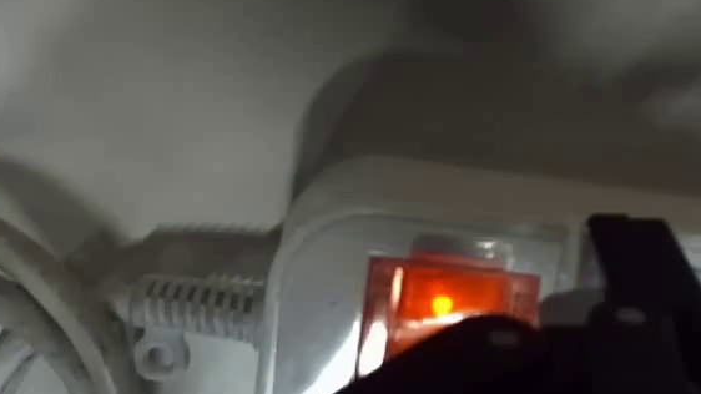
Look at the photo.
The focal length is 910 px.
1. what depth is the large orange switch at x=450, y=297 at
About 17 centimetres.
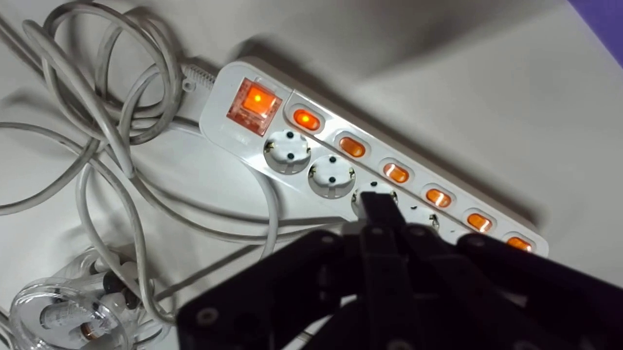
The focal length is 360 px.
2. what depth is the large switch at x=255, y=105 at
About 28 centimetres.
